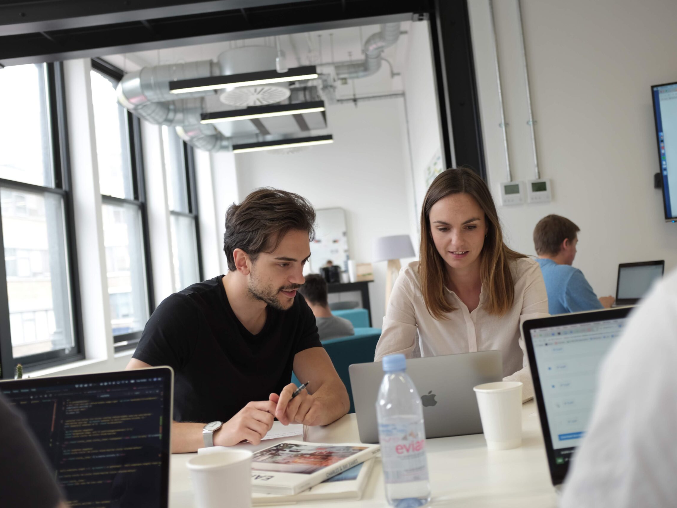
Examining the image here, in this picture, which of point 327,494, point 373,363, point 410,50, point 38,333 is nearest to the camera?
point 327,494

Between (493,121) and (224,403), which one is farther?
(493,121)

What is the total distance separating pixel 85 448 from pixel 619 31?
329cm

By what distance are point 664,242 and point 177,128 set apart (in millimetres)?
5526

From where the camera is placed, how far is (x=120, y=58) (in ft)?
20.0

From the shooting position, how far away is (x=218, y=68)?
18.5 feet

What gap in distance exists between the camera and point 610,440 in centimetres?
39

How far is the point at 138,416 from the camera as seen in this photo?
97 centimetres

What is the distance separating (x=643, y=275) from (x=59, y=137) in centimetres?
453

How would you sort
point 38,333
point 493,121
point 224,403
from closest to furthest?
point 224,403
point 493,121
point 38,333

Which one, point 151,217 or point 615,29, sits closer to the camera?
point 615,29

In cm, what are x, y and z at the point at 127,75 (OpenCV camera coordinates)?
(-191, -162, 541)

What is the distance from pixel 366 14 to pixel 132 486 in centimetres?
302

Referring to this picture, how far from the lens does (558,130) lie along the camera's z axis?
10.4 ft

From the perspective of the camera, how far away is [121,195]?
20.0 feet

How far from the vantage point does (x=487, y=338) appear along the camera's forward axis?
1958mm

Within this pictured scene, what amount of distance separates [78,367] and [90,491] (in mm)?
4035

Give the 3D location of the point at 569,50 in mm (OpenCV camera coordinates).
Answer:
(1244, -1095, 3180)

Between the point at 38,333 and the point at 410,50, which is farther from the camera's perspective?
the point at 410,50

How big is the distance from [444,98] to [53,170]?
3.34 m

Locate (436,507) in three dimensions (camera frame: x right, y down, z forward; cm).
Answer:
(16, 40, 94)

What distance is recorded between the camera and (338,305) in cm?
740

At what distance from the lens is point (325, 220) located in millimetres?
8567
